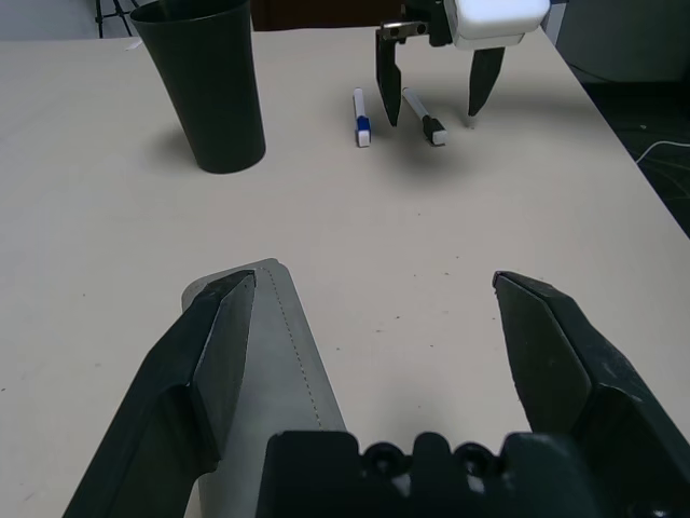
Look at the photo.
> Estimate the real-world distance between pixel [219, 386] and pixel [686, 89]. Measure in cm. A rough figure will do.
about 233 centimetres
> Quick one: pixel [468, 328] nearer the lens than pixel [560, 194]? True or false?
true
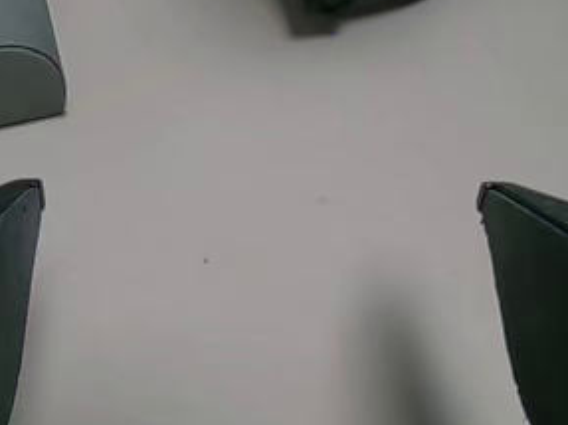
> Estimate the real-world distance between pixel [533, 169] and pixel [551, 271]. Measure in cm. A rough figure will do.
about 8 centimetres
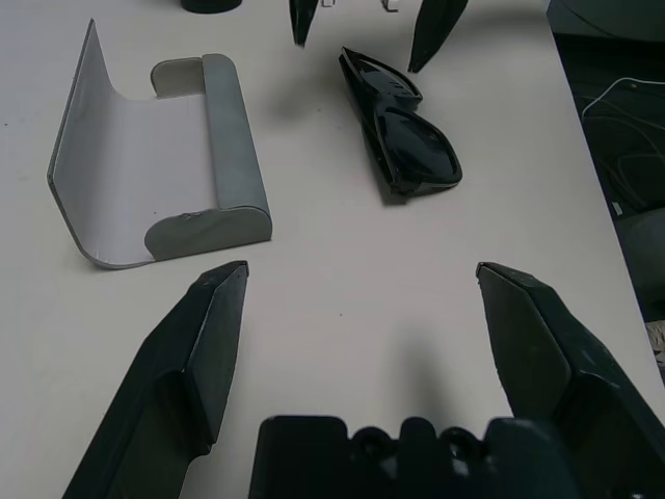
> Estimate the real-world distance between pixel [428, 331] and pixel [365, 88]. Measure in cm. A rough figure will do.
about 16 centimetres
